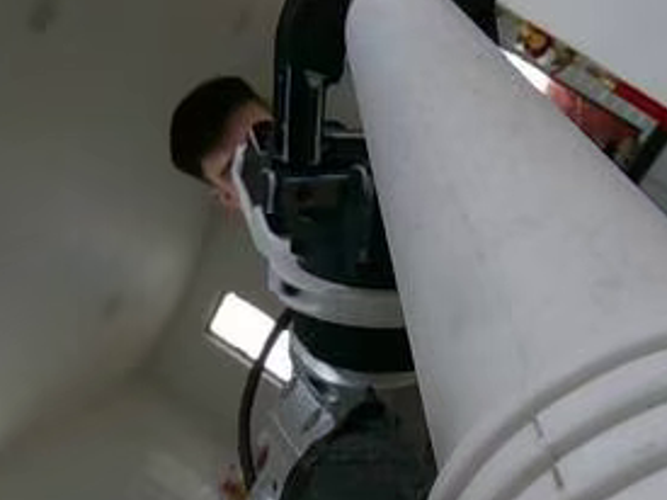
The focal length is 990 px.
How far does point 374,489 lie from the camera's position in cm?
7.7

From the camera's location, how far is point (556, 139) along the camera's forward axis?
13.7cm

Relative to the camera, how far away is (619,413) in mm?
78

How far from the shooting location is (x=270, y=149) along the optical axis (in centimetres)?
34.1

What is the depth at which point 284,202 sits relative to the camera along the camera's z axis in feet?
1.040

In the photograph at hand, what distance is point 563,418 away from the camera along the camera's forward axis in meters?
0.076
